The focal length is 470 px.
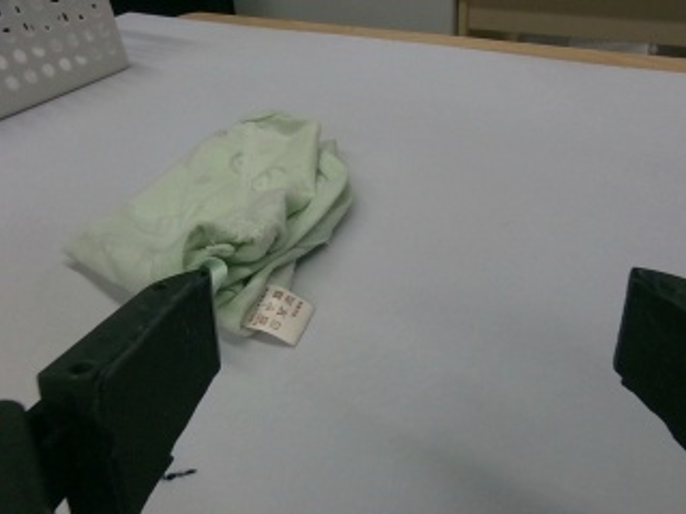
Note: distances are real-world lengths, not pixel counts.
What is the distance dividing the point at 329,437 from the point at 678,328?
0.11 m

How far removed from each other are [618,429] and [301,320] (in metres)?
0.11

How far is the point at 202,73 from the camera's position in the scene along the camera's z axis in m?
0.42

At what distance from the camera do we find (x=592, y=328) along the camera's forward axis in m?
0.16

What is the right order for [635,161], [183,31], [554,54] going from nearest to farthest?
[635,161] → [554,54] → [183,31]

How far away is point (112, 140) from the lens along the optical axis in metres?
0.33

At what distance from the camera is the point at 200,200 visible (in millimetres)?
234

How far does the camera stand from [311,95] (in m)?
0.35

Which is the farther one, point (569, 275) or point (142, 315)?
point (569, 275)

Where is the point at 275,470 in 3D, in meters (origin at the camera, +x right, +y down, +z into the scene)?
(-0.020, 0.063, 0.140)

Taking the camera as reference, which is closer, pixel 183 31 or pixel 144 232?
pixel 144 232

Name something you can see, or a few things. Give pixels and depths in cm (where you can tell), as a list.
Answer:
- white care label (279, 313): 18.4 cm
- garment (228, 210)

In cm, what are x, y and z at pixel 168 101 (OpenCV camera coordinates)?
(-13.7, -12.3, 37.8)

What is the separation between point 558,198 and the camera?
22.1cm

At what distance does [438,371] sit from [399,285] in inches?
1.74

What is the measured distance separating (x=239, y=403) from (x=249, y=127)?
0.553ft

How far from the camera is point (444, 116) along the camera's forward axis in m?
0.30

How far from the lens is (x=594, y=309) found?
0.17 meters
